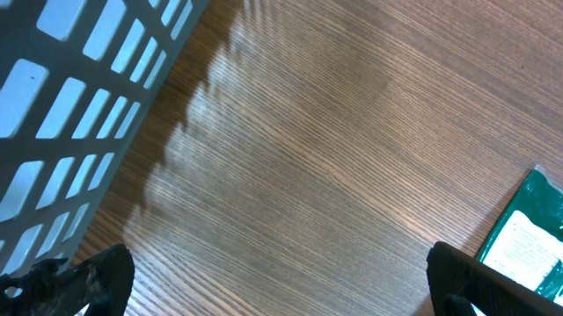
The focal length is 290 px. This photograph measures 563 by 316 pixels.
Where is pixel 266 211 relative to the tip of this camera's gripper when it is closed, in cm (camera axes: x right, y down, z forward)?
(-1.3, 1.0, 14.5)

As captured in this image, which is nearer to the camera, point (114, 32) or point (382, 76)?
point (114, 32)

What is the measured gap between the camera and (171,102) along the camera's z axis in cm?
23.9

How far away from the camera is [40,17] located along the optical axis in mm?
107

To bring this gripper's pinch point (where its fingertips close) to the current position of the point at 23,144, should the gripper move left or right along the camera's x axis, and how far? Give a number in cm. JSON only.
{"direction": "left", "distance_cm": 11.6}

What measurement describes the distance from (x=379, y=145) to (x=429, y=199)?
0.208 ft

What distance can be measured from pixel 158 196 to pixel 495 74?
306 millimetres

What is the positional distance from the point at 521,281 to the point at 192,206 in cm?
28.2

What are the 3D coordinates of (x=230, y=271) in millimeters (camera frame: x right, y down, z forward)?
(-44, 95, 240)

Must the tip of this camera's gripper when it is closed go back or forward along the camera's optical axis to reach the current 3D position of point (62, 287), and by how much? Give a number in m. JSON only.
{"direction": "back", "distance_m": 0.028}

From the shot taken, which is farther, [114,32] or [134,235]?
[134,235]

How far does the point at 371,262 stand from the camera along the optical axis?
9.52 inches

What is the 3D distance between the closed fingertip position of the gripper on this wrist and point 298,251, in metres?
0.15

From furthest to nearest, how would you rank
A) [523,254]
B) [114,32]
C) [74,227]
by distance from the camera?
1. [523,254]
2. [74,227]
3. [114,32]

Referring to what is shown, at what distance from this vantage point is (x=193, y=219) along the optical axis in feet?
0.79

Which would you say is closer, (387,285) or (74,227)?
(74,227)

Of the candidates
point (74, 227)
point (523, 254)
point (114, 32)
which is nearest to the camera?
point (114, 32)

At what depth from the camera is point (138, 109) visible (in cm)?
21.9

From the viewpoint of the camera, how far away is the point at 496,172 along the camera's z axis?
0.24 meters

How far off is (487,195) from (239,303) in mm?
231

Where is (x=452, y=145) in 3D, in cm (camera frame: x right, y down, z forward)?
(14.5, -1.2, 24.3)

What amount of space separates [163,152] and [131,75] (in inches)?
2.87

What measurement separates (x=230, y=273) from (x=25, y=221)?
0.469 feet

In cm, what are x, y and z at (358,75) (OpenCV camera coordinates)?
(6.4, -7.1, 24.1)

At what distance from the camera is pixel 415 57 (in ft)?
0.79

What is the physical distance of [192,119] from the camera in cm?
23.9

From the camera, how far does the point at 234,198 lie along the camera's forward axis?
240 mm
